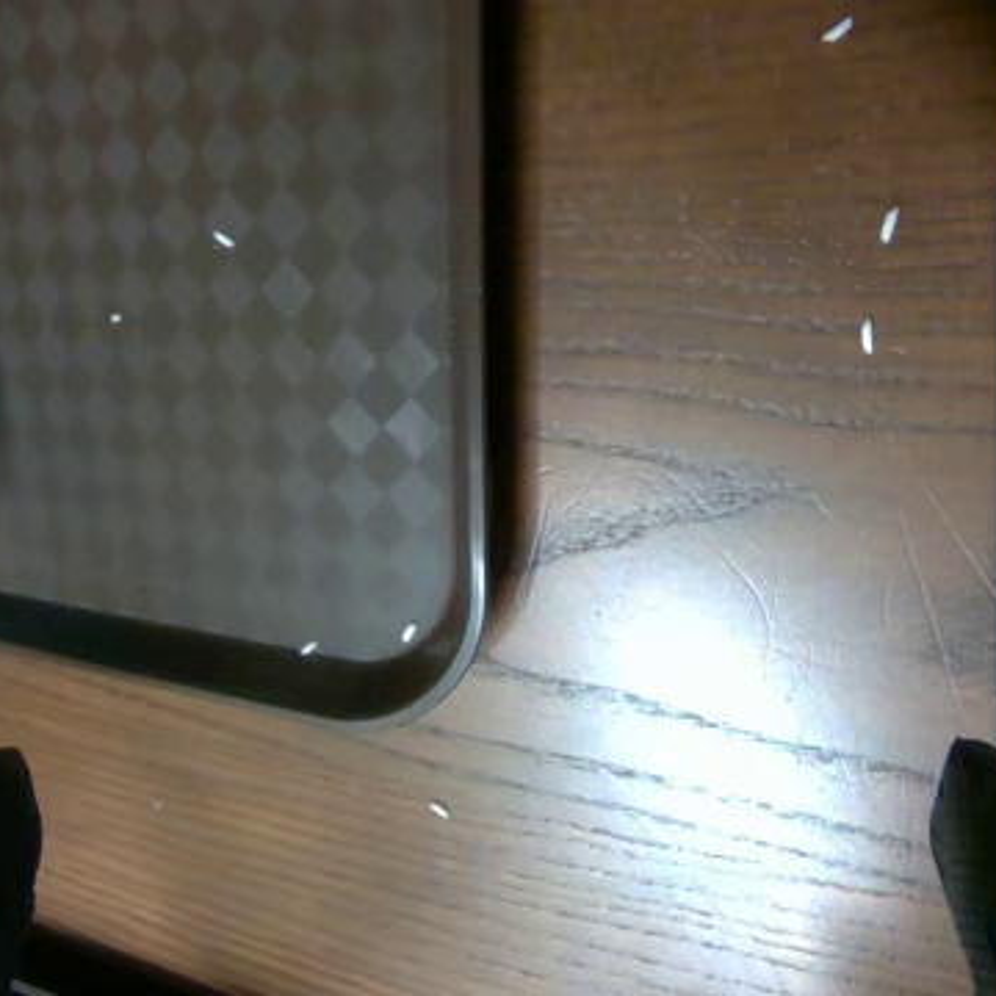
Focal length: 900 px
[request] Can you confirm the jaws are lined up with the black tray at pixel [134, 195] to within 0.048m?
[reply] No.
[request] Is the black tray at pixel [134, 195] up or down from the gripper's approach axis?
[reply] up
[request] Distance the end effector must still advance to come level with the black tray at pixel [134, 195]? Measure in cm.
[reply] 18.6
